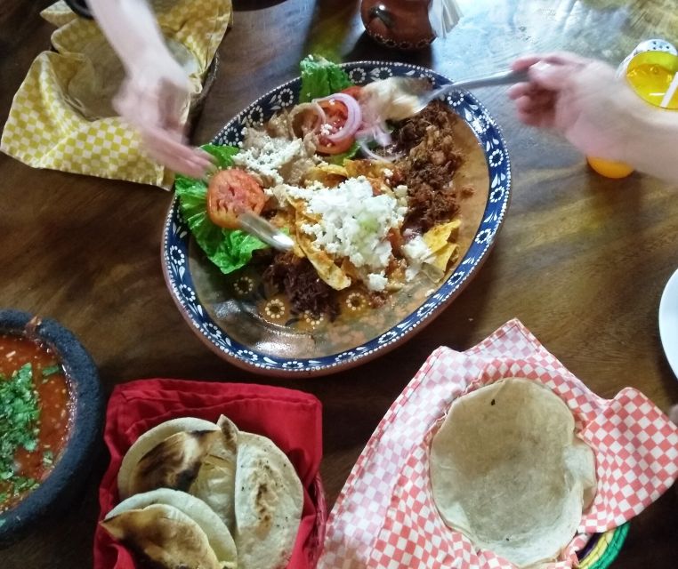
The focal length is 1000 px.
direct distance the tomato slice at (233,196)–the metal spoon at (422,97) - 20.9 centimetres
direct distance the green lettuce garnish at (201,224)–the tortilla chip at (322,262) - 12.6 centimetres
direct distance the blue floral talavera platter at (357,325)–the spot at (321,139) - 20.4 centimetres
